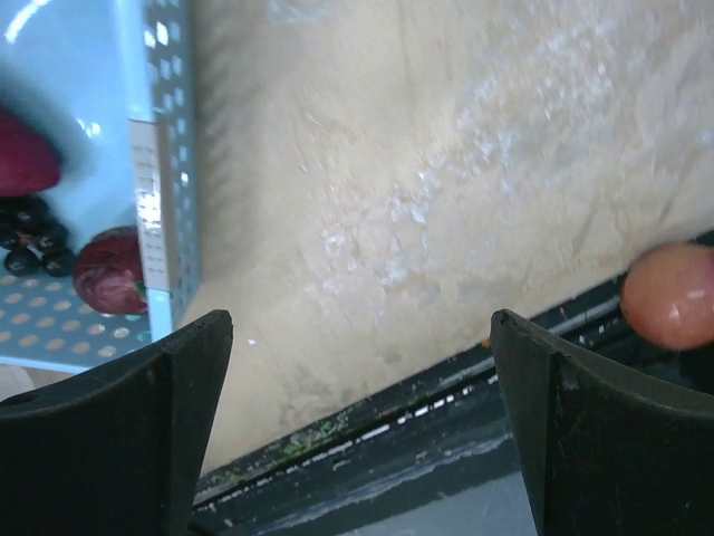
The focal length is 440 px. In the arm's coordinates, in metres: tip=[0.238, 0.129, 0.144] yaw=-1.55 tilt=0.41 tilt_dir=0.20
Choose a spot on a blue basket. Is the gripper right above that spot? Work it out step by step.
Blue basket: at (95, 72)
Going straight down, the gripper lands at: (379, 195)
Offset right in the image ≈ -0.154 m
Offset up in the image ≈ 0.070 m
Image right, in the arm's axes = (cos(yaw), sin(yaw)) = (cos(-1.55), sin(-1.55)) = (0.021, -1.000)
Image up, in the arm's axes = (-sin(yaw), cos(yaw)) = (1.000, 0.021)
Move = offset right · image right + offset up · image up = -0.154 · (0.021, -1.000) + 0.070 · (1.000, 0.021) = (0.067, 0.155) m
Goal = tip + move = (0.238, 0.129) + (0.067, 0.155) = (0.305, 0.284) m
Distance to move = √(0.067² + 0.155²) = 0.169 m
Lined up (within 0.02 m)? 0.169 ≥ 0.02, so no
